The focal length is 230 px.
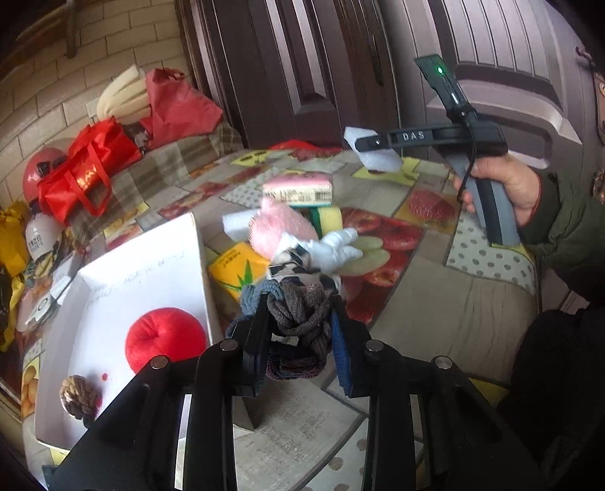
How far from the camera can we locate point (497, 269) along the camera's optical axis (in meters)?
0.171

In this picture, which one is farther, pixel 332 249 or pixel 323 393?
pixel 332 249

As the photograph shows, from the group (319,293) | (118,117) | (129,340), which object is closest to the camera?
(319,293)

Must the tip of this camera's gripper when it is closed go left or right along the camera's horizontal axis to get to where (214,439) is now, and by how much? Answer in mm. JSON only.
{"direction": "left", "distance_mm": 21}

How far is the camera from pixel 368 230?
0.873 ft

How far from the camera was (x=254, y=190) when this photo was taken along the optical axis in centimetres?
43.9

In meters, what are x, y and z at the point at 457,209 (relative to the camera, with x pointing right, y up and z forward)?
(0.215, 0.051, 0.261)

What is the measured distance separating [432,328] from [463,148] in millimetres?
165

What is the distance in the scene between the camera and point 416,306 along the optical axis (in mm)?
172

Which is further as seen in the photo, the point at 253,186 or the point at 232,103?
the point at 232,103

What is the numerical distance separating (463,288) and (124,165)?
0.906 m

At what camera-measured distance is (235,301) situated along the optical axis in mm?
216

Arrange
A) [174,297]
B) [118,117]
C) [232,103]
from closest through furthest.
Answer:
1. [174,297]
2. [118,117]
3. [232,103]

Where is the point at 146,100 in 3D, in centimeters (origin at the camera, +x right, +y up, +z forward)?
(-56.7, 54.4, 59.3)

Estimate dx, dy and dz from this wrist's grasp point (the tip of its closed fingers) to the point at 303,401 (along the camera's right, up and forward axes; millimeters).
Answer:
(3, -68, 1)

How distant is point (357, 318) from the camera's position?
0.177 meters

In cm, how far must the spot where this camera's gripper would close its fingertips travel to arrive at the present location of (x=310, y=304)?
3.0

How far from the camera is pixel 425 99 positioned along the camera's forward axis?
19.41 inches

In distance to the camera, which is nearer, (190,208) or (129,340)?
(129,340)

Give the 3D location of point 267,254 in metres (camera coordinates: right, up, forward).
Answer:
(-0.027, -0.006, 0.202)

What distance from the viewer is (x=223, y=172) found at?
1.950 ft

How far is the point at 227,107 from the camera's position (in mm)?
816

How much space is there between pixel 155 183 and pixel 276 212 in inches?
27.30

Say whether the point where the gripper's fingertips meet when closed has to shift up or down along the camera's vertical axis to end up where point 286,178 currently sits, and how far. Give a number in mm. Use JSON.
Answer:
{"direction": "up", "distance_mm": 107}

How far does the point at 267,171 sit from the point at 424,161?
0.341 m

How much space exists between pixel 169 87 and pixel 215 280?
798 mm

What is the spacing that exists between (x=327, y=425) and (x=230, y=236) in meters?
0.208
